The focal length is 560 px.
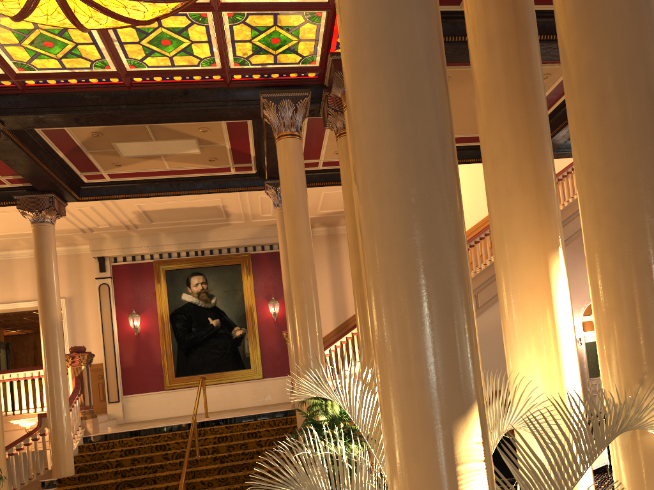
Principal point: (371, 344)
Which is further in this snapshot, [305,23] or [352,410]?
[305,23]

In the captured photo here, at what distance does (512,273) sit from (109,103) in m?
6.71

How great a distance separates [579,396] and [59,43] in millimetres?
6982

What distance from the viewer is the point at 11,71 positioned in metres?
6.56

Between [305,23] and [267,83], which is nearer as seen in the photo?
[305,23]

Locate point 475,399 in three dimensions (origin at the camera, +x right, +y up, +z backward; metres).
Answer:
(0.33, -0.17, -1.72)

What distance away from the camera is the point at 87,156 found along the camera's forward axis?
361 inches

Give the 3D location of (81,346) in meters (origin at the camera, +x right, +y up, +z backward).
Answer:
(-5.72, -0.06, -10.97)

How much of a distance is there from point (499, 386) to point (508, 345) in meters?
9.98

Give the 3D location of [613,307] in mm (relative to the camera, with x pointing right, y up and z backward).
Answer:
(836, 127, -1916)

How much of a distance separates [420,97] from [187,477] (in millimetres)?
9028

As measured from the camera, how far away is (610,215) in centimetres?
191

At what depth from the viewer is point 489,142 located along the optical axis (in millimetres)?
2777

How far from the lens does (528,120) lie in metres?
2.69

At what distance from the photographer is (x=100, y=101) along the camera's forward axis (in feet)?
23.6

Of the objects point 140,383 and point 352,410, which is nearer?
point 352,410

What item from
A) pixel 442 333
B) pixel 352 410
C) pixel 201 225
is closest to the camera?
pixel 442 333

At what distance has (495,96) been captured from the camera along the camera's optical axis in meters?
2.74

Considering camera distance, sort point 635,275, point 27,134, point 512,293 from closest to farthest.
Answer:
1. point 635,275
2. point 512,293
3. point 27,134

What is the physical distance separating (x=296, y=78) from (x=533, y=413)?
22.6ft

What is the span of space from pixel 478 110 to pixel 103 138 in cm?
768

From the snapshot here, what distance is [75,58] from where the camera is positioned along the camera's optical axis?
649 cm

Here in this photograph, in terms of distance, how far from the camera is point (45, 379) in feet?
31.6
